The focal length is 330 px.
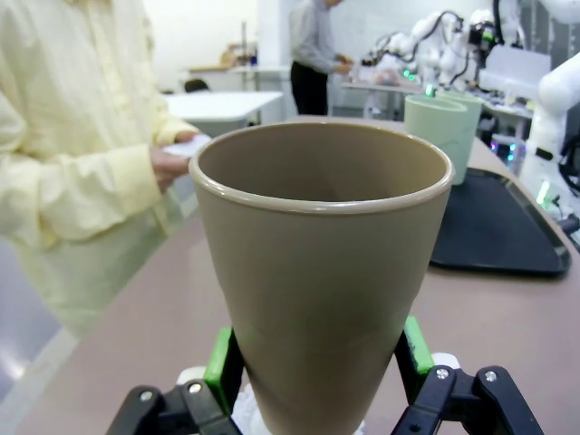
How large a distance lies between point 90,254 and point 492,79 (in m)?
2.673

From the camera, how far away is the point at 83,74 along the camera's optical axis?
1.307ft

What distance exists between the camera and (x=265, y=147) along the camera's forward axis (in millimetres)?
131

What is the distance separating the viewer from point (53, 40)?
33.6cm

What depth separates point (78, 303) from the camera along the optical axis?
496mm

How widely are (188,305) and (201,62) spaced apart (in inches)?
201.41

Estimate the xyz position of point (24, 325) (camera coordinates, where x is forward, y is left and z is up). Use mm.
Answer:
(1218, 1315, -510)

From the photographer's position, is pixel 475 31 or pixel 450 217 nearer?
pixel 450 217

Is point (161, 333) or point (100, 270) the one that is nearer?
point (161, 333)

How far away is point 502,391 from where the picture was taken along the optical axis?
0.082m

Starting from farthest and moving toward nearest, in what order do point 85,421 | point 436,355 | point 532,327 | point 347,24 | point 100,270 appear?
point 347,24 > point 100,270 > point 532,327 > point 85,421 > point 436,355

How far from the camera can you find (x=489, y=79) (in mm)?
2040

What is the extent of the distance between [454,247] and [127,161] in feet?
1.505

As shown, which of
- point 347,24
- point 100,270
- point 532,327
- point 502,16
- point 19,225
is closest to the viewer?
point 532,327

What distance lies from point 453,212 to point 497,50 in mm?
2303

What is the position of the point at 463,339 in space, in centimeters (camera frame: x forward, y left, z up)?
(26.3, -16.0, -10.6)

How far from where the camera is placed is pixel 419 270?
9.1cm

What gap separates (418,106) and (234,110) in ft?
3.093

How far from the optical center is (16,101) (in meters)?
0.331

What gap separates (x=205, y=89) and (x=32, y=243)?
12.157ft

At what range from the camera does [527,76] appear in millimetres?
1724

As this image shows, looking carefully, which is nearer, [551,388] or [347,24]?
[551,388]

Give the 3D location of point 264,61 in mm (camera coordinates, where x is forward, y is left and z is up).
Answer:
(3506, 283, 1866)
